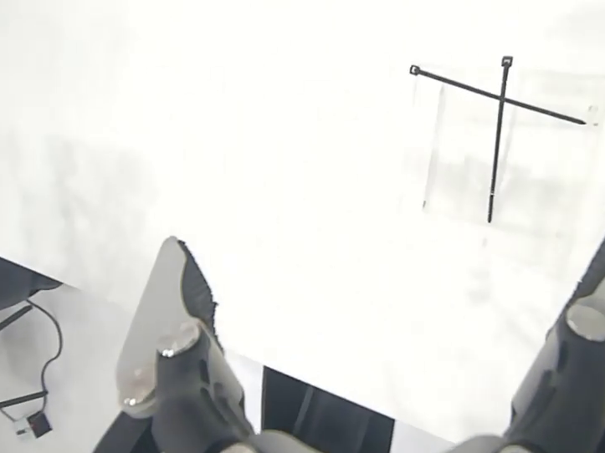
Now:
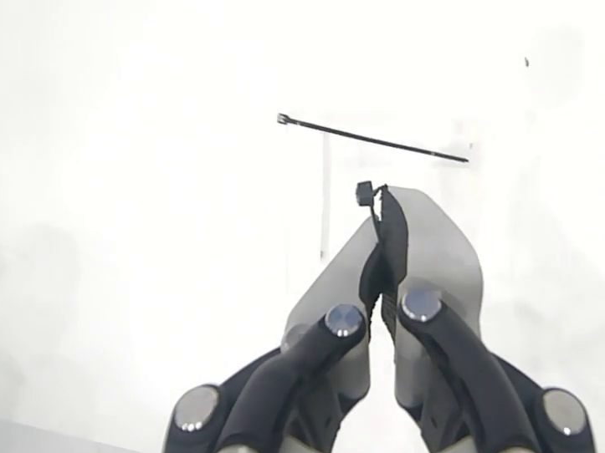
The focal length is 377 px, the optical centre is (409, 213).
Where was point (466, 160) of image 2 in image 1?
[584, 123]
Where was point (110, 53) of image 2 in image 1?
[259, 6]
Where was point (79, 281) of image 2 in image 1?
[215, 208]
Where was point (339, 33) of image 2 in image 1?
out of view
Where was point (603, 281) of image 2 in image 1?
out of view
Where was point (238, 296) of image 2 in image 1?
[344, 236]
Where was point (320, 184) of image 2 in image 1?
[433, 136]
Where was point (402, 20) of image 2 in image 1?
out of view
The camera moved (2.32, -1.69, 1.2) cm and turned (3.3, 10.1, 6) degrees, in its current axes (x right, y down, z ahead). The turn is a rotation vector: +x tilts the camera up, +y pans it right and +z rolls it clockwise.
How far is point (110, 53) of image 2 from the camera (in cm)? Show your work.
In image 1: (259, 6)
Lens distortion: small
Without the rotation = (259, 6) rotated by (-3.3, -10.1, -6) degrees = (159, 36)
Parallax in x = 159 - 110 = 49 px
Pixels from centre = 159 - 409 = -250 px
Depth = (focal length * move right - pixels from centre * move ahead) / parallax = (377 * 2.32 - (-250) * 1.2) / 49 = (874.64 - (-300)) / 49 = 1174.64 / 49 = 24.0 cm
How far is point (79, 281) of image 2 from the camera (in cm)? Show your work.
In image 1: (215, 208)
Lens distortion: small
Without the rotation = (215, 208) rotated by (-3.3, -10.1, -6) degrees = (123, 257)
Parallax in x = 123 - 79 = 44 px
Pixels from centre = 123 - 409 = -286 px
Depth = (focal length * move right - pixels from centre * move ahead) / parallax = (377 * 2.32 - (-286) * 1.2) / 44 = (874.64 - (-343.2)) / 44 = 1217.84 / 44 = 27.7 cm
